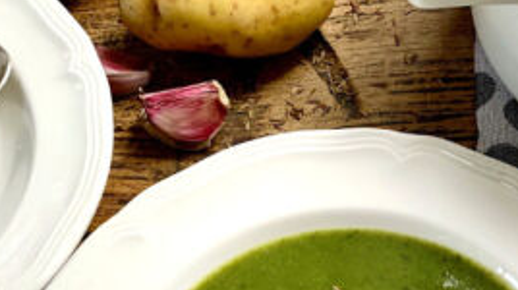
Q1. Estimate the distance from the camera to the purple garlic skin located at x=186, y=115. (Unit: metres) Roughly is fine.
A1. About 0.59 m from the camera.

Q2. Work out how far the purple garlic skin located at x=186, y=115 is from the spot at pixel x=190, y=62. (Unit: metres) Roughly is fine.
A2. Roughly 0.04 m in a straight line.

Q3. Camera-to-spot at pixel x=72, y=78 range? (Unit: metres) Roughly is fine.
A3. Its depth is about 0.59 m.

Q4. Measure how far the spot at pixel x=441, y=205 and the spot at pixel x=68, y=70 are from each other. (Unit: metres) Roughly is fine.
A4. Around 0.14 m.

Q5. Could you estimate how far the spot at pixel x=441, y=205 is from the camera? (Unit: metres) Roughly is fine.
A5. It's 0.56 m away.

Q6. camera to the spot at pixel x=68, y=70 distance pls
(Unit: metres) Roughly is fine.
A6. Looks like 0.59 m.

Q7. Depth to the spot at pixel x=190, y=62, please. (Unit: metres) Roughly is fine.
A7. Depth: 0.62 m.

